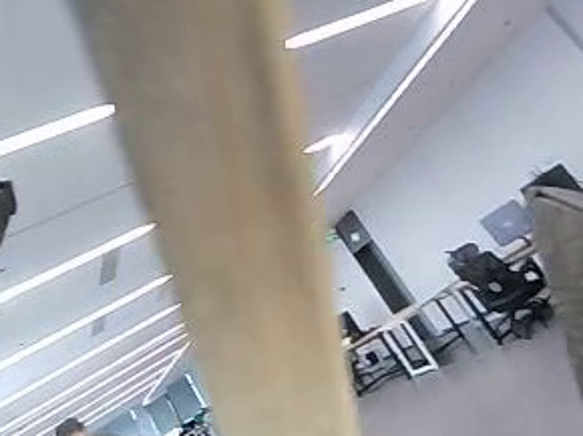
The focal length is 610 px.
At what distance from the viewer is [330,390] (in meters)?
0.087

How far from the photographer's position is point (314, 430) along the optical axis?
3.55 inches

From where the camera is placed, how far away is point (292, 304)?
80 mm

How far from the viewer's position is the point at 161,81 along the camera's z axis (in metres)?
0.065

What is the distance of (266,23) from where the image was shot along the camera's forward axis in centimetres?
6.3

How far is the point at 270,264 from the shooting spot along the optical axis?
0.078 m

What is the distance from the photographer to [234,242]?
7.6 cm

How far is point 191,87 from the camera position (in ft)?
0.214

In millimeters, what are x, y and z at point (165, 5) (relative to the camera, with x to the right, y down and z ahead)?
(-13, -22, 60)

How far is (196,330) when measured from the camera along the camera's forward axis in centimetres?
7.9

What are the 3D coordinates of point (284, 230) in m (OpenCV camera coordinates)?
(-0.001, 0.001, 0.076)

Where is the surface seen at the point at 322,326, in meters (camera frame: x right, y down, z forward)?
(0.004, 0.014, 0.082)
